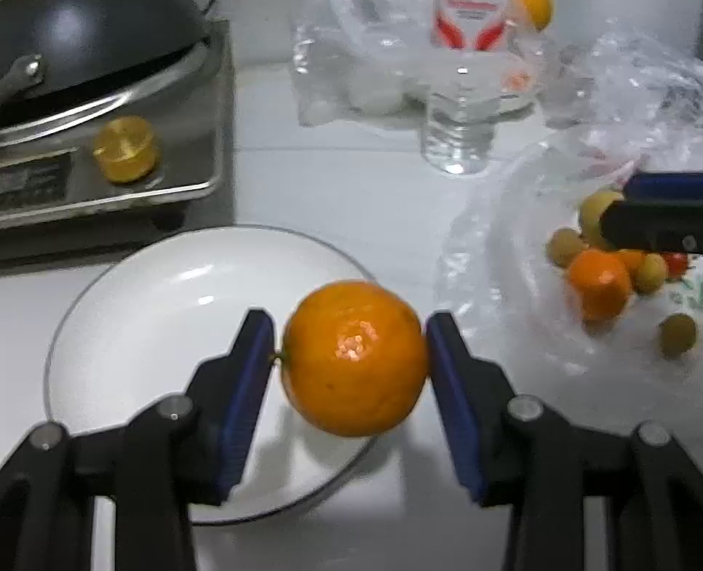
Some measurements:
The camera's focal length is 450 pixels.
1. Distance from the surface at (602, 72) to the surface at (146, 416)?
402 millimetres
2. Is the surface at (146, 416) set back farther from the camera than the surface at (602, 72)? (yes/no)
no
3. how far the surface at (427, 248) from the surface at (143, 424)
248 millimetres
